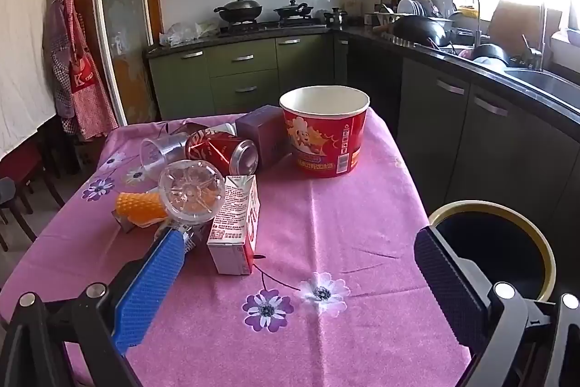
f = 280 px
Prompt: If this photo were rotated 90 degrees clockwise, would the round bin at (507, 247) end up nearer the top or bottom?
Response: Bottom

Prompt: Want the round bin at (507, 247) closer to the image centre? Push it from which side, right or left?
Response: Right

